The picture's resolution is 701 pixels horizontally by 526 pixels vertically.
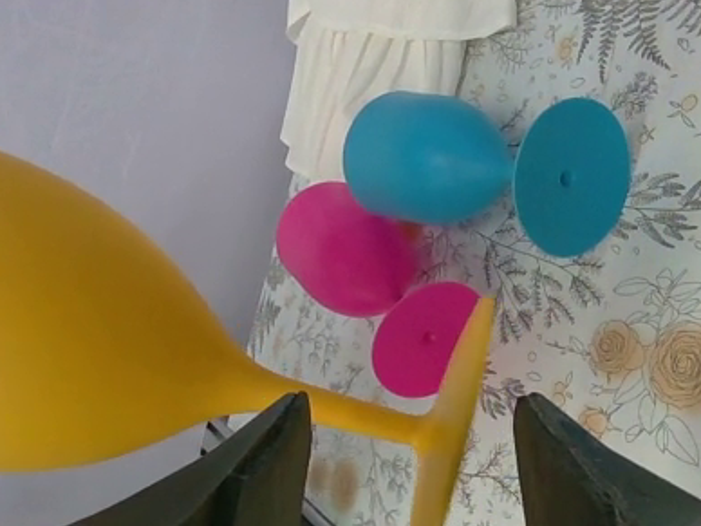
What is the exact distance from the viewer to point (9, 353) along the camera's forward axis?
0.500 ft

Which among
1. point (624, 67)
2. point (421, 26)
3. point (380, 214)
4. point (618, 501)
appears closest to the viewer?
point (618, 501)

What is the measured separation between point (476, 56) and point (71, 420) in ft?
1.357

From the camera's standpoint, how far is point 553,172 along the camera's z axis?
32.9 centimetres

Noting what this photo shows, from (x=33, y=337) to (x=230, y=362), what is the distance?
42mm

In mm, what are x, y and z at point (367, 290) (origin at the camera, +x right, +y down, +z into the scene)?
(11, 18, 449)

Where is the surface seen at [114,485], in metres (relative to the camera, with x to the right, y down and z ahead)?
(-0.245, 0.232, 0.742)

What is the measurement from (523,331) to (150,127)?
47.2 centimetres

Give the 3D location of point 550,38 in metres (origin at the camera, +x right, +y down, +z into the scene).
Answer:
(0.123, -0.137, 0.435)

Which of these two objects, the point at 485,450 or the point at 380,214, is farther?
the point at 380,214

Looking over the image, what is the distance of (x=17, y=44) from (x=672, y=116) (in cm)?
56.8

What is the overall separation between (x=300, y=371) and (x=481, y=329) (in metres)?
0.466

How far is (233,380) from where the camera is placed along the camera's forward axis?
0.558 feet

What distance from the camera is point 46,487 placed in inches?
28.07

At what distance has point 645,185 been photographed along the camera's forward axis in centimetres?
34.1

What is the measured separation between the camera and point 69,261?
158 mm

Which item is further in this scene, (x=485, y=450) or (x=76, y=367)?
(x=485, y=450)

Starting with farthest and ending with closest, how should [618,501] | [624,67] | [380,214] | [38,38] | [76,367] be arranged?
[38,38], [380,214], [624,67], [76,367], [618,501]

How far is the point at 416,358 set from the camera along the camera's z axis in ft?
1.313

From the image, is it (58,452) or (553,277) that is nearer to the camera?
(58,452)

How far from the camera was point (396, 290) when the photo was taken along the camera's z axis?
0.445 meters

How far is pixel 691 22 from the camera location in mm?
342

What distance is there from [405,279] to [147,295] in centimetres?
30.5
